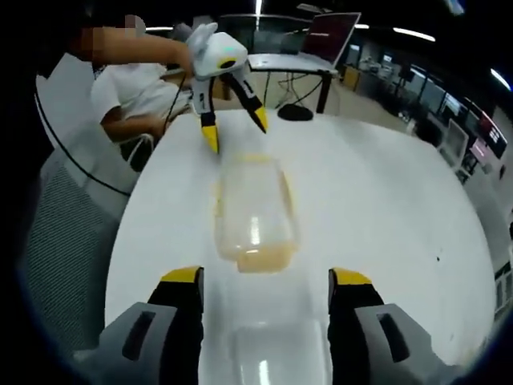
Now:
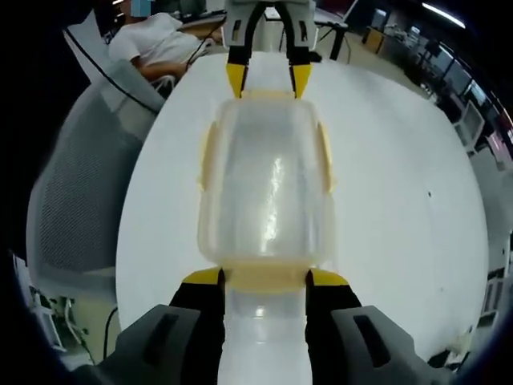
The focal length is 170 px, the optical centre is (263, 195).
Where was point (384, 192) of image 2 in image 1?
[395, 281]
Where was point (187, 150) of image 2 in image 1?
[165, 259]
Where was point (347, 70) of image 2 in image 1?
[339, 124]
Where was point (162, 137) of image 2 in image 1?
[134, 233]
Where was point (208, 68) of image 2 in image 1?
[185, 131]
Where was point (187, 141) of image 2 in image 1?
[163, 246]
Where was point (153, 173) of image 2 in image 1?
[130, 282]
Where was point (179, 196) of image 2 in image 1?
hidden
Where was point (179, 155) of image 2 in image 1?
[155, 264]
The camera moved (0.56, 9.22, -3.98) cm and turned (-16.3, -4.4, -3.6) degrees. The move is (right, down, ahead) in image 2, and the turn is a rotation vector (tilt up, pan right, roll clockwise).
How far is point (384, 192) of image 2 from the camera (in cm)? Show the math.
Match in image 1: (395, 281)
Lens distortion: too large to triangulate
Depth by eye: about 22.5 cm
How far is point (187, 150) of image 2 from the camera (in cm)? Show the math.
Match in image 1: (165, 259)
Lens distortion: too large to triangulate
Depth by eye: about 24.9 cm
